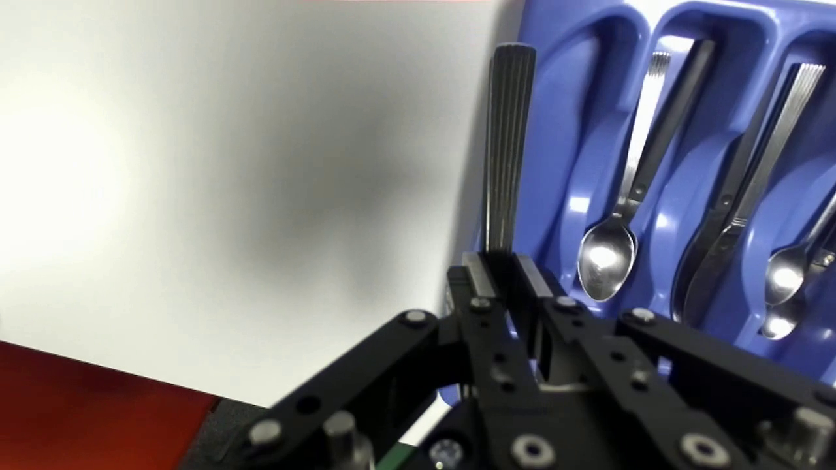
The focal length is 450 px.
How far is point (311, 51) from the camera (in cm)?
34.4
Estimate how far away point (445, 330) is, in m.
0.12
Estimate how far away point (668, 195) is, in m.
0.34
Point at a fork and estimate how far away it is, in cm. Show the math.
Location: (509, 143)
Endpoints: (490, 251), (515, 43)
Size in the image = √((515 - 490)² + (251 - 43)²) = 209 px
True size ≈ 7.1 cm
Depth = focal length · true size / size in the image = 450 · 7.1 / 209 = 15.3 cm
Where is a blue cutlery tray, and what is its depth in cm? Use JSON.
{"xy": [547, 202], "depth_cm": 35.8}
